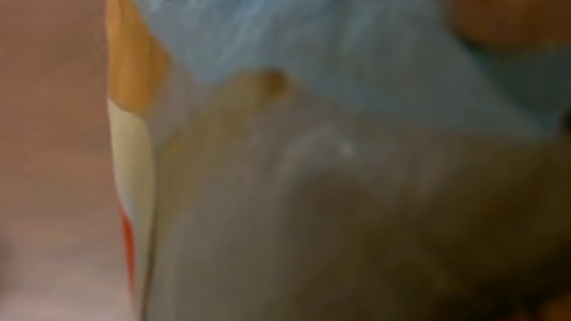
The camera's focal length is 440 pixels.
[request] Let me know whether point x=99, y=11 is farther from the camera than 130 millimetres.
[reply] Yep.
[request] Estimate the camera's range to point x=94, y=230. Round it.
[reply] Depth: 19 centimetres.
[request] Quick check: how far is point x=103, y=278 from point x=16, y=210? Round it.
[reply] My estimate is 5 centimetres.
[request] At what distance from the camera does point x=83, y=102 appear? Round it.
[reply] About 19 centimetres from the camera.
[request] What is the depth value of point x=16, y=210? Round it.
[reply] I'd say 18 centimetres.
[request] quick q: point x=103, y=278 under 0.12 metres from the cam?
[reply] Nope.
